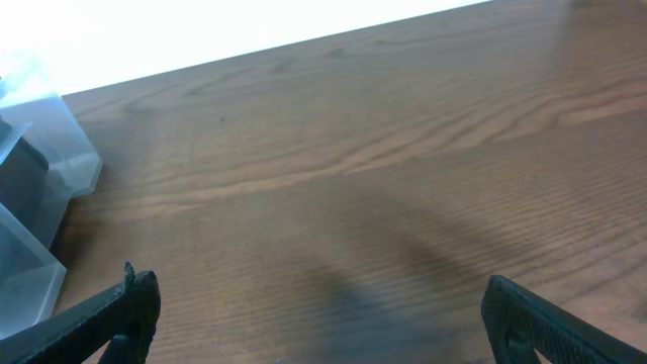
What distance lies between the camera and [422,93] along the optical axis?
40.3 cm

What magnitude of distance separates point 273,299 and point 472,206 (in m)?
0.178

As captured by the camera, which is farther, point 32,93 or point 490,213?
point 32,93

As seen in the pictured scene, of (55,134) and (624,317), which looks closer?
(624,317)

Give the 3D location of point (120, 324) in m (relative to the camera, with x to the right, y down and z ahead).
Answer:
(-0.048, 0.035, 0.078)

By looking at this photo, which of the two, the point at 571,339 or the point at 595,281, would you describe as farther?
the point at 595,281

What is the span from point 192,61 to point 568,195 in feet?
1.905

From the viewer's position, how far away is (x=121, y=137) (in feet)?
1.449

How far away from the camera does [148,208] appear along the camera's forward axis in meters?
0.333

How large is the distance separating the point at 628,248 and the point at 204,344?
30.4cm

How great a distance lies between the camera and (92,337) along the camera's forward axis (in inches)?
2.71

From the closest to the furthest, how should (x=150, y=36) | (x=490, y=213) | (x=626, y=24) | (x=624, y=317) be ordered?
(x=624, y=317)
(x=490, y=213)
(x=626, y=24)
(x=150, y=36)

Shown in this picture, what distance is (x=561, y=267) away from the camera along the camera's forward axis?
0.742 feet

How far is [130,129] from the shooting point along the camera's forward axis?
17.76 inches

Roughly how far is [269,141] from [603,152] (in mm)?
327

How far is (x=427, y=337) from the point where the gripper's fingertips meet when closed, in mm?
148

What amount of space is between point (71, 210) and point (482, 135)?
441mm

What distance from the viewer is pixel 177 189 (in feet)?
1.141

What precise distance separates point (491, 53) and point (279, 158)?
330mm

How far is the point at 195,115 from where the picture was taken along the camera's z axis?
0.451 meters

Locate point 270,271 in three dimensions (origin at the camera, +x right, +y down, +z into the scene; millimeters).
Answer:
(-40, 72, 260)

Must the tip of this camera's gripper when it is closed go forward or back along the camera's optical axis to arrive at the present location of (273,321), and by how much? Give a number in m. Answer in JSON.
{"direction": "forward", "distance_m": 0.137}

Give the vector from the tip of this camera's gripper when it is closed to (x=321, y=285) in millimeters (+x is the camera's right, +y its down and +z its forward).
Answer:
(1, 44, 150)

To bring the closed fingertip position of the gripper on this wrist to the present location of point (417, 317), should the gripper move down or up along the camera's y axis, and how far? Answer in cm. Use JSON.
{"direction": "down", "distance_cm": 5.7}

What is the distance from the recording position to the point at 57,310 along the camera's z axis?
0.265m

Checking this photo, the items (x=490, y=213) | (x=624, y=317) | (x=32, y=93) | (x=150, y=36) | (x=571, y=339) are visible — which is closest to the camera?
(x=571, y=339)

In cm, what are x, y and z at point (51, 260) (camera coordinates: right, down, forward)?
(-23.5, 7.0, 28.3)
